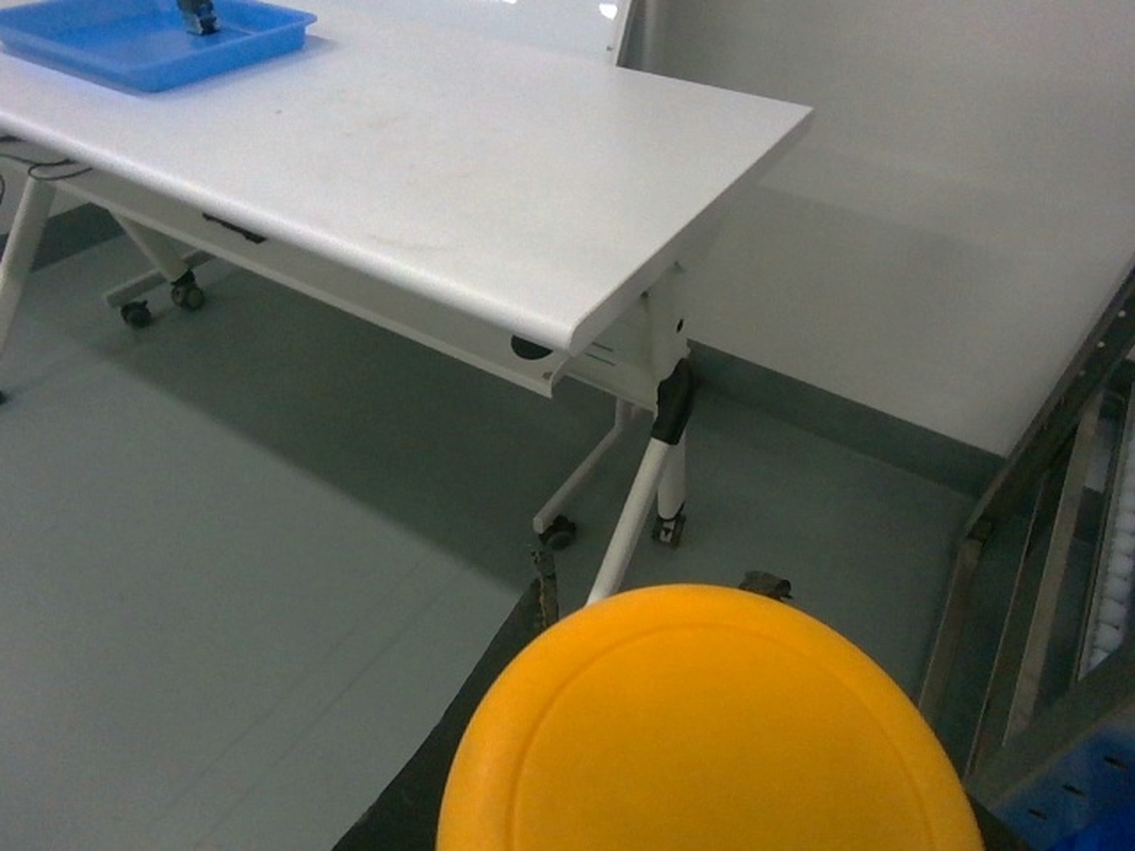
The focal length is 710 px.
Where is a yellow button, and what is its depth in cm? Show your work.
Pixel: (680, 717)
Endpoints: (474, 718), (919, 718)
Span in pixels = 919 − 474 = 445 px
Physical span ≈ 4.6 cm
Depth = focal length × physical span ÷ span in pixels = 710 × 4.6 ÷ 445 = 7.3 cm
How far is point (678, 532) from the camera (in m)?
1.205
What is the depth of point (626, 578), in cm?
118.2
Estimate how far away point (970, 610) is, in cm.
112.4
